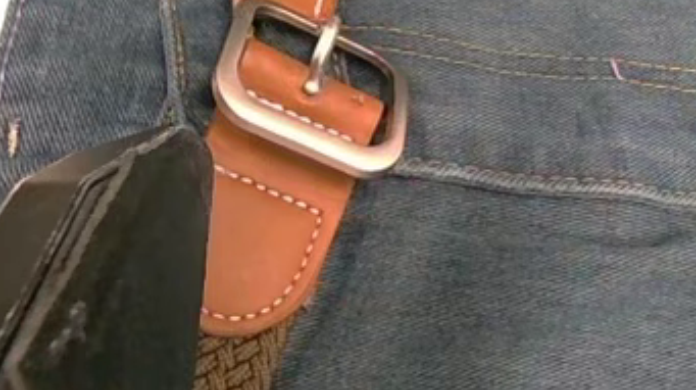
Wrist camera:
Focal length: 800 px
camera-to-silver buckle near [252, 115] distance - 15.5 cm
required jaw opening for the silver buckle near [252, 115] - 4.0 cm
